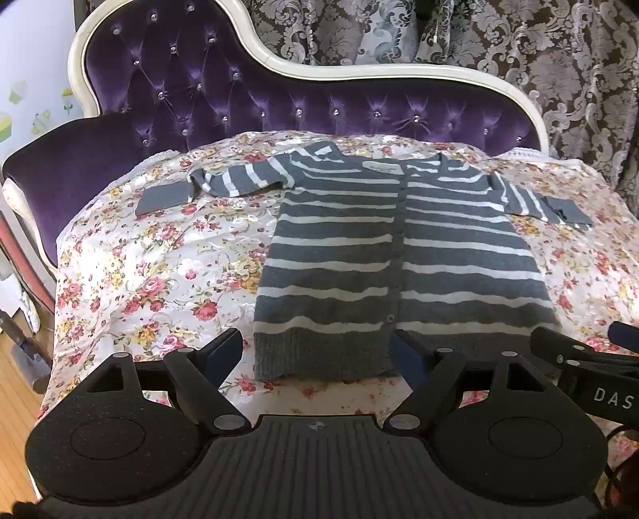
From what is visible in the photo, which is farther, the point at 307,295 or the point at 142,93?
the point at 142,93

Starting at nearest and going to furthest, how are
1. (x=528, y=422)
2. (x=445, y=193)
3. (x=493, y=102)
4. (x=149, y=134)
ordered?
(x=528, y=422) → (x=445, y=193) → (x=493, y=102) → (x=149, y=134)

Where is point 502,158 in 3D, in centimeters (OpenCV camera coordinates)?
(46.3, -27.0, 59.7)

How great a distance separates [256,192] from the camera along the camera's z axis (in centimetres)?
43.8

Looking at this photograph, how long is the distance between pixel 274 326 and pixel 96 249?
347mm

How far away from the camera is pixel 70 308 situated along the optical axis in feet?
1.126

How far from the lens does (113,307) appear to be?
1.105 ft

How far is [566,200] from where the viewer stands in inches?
17.45

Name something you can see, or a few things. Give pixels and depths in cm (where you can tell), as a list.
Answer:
- purple tufted chaise [224,100]: 63.4 cm
- wooden floor [15,383]
- floral cloth [159,260]

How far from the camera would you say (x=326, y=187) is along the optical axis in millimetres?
427

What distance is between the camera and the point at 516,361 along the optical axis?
0.259ft

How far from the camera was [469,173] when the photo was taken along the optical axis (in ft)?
1.567

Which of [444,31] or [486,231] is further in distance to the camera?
[444,31]

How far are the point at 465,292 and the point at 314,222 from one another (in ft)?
0.638

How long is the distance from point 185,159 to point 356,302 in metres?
0.493

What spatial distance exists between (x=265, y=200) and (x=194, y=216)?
10.7 centimetres

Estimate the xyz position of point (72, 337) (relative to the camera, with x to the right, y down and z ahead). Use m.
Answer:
(-0.349, 0.101, 0.311)

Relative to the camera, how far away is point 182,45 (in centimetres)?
52.2
